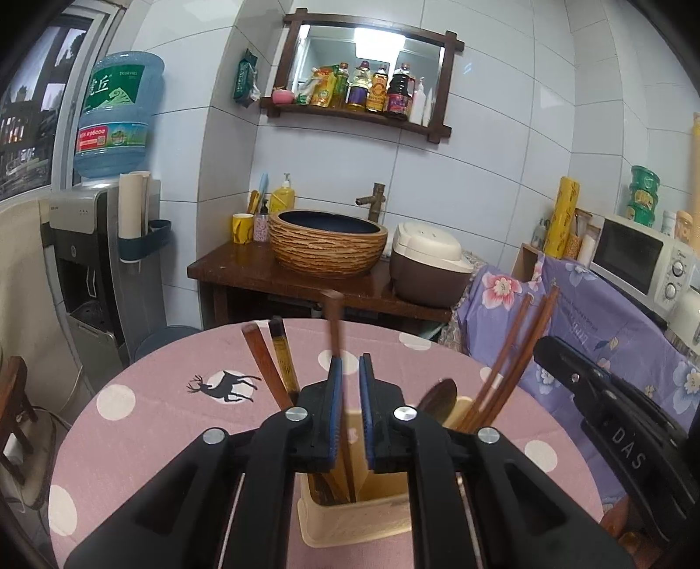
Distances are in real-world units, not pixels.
Q1. What's the as-the-crow-flies distance from pixel (x=363, y=269) to pixel (x=420, y=286)? Round it. Tell me briefly.
A1. Just about 19 centimeters.

Q2. What's the as-the-crow-flies distance from pixel (x=212, y=313) to pixel (x=194, y=310)? Round it. Tell me briefly.
A2. roughly 8 centimeters

Q3. What is the depth value of pixel (x=309, y=406)? Round it. Tell me briefly.
A3. Pixel (x=309, y=406) sits about 9 centimeters away.

Q4. Where along the depth axis is pixel (x=343, y=203), counting from the camera? Round it. Tell me briefly.
A4. Pixel (x=343, y=203) sits about 106 centimeters away.

Q5. I'm trying to figure out if pixel (x=212, y=313) or pixel (x=420, y=286) is closer to the camera. Which? Tell me briefly.
A5. Pixel (x=420, y=286), it seems.

Q6. What's the depth to pixel (x=363, y=116)? Round it. Tell me briefly.
A6. Around 84 centimeters.

Q7. Find the depth of pixel (x=194, y=310). Round it. Tell me briefly.
A7. About 83 centimeters.

Q8. How far is pixel (x=343, y=203) to pixel (x=309, y=406)? Round it. Tell me briefly.
A8. Around 106 centimeters, point to point.

